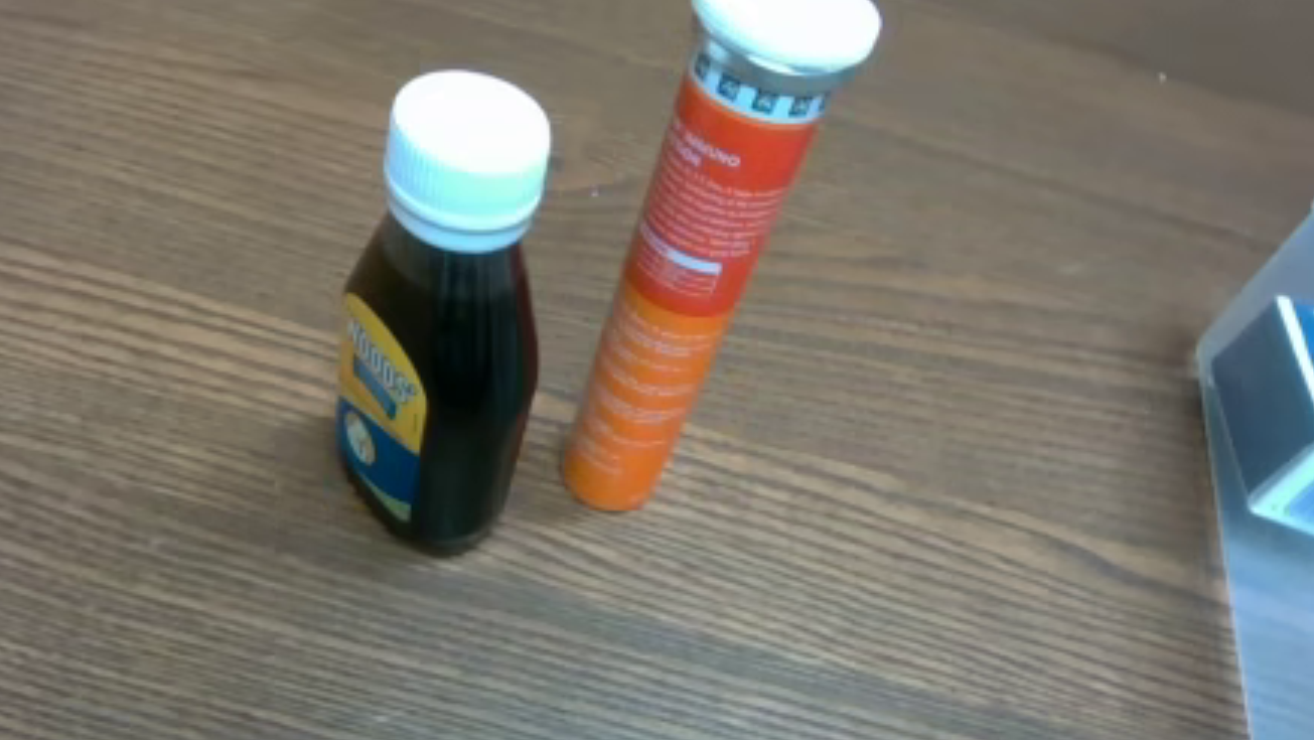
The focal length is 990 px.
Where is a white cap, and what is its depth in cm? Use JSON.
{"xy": [466, 152], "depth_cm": 17.2}
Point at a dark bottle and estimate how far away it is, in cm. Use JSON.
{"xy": [439, 336], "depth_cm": 19.9}
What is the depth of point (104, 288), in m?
0.28
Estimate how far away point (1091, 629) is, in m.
0.28
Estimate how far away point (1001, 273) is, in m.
0.39
